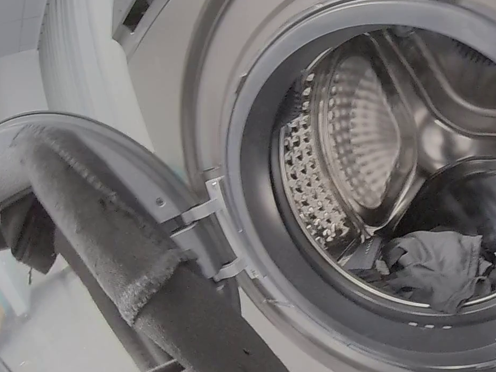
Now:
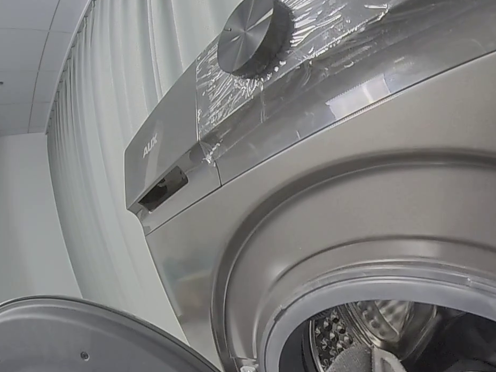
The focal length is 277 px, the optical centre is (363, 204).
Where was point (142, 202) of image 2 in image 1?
[126, 23]
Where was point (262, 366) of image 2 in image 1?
[224, 164]
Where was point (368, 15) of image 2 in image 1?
out of view
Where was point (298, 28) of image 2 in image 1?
out of view
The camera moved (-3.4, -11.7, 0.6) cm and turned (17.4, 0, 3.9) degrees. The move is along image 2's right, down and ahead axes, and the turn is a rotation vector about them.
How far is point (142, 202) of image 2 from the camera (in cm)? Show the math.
Same point in image 1: (126, 23)
Lens distortion: too large to triangulate
Depth by eye ~ 28.2 cm
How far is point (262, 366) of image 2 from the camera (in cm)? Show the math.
Same point in image 1: (224, 164)
Lens distortion: too large to triangulate
Depth by eye ~ 25.3 cm
